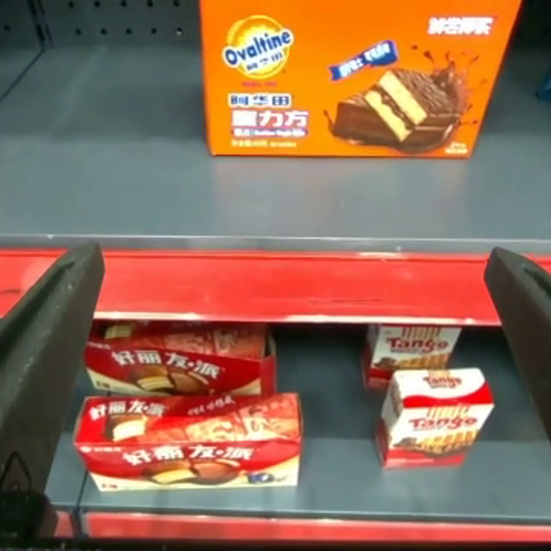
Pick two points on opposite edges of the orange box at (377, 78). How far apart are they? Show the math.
Physical size ≈ 17.4 cm
Endpoints: (205, 78), (495, 78)
Size in the image = 495 - 205 = 290 px
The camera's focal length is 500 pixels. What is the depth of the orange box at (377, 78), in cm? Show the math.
Distance from the camera = focal length × physical size / size in the image = 500 × 17.4 / 290 = 30.0 cm
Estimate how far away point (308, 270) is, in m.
0.281
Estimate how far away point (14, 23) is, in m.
0.510
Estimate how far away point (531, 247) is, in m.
0.277
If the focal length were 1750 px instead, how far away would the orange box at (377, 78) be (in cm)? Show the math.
Distance from the camera = focal length × physical size / size in the image = 1750 × 17.4 / 290 = 105.0 cm
